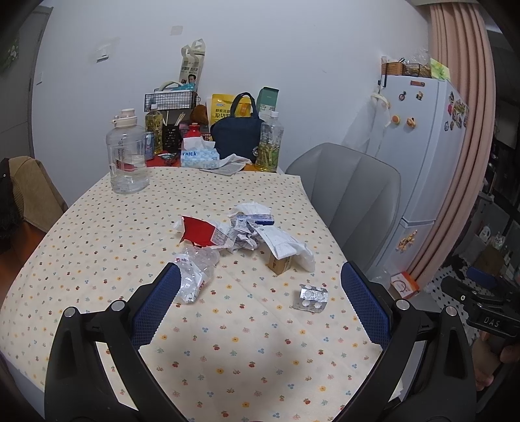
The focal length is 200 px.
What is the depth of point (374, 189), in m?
0.608
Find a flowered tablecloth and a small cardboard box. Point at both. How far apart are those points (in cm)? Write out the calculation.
Flowered tablecloth: at (107, 246), depth ≈ 28.8 cm
Small cardboard box: at (279, 264), depth ≈ 30.4 cm
Difference in the image plane ≈ 31.5 cm
Depth difference = 30.4 - 28.8 = 1.6 cm
Total distance = √(difference in the image plane² + depth difference²) = √(31.5² + 1.6²) = 31.5 cm
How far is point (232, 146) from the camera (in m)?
0.762
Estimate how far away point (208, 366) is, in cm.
16.5
